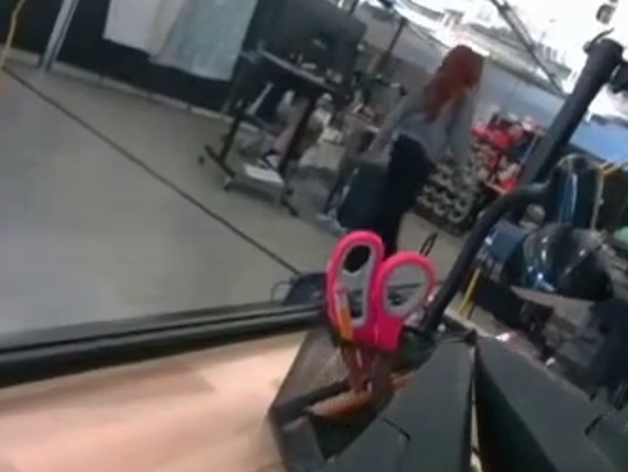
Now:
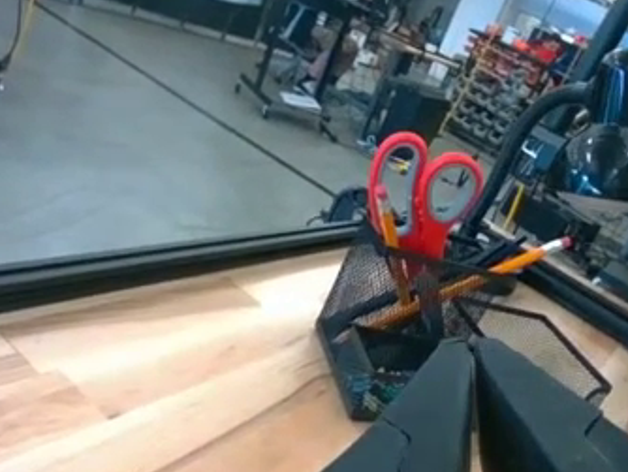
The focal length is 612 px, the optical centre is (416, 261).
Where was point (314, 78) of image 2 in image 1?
[279, 152]
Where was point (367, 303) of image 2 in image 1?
[321, 391]
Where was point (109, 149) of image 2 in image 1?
[66, 215]
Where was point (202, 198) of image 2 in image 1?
[158, 268]
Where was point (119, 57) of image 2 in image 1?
[83, 124]
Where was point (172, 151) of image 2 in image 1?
[130, 219]
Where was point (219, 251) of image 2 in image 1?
[175, 334]
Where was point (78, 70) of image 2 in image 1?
[40, 135]
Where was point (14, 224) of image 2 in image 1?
out of view
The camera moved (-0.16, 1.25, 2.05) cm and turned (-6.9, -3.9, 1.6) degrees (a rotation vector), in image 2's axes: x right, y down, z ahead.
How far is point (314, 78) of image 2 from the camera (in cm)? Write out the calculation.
Same point in image 1: (279, 152)
Lens distortion: small
Without the rotation = (279, 152) rotated by (6.9, 3.9, -1.6) degrees = (315, 79)
Parallax in x = 315 - 314 = 1 px, too small to triangulate
Depth ≈ 435.4 cm
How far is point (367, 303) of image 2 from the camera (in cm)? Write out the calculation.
Same point in image 1: (321, 391)
Lens distortion: small
Without the rotation = (321, 391) rotated by (6.9, 3.9, -1.6) degrees = (367, 317)
Parallax in y = 317 - 303 = 14 px
Pixels from centre = 317 - 261 = 56 px
Depth = (focal length · move down - pixels from centre · move ahead) / parallax = (612 · 1.25 - 56 · 2.05) / 14 = (765 - 114.8) / 14 = 650.2 / 14 = 46.4 cm
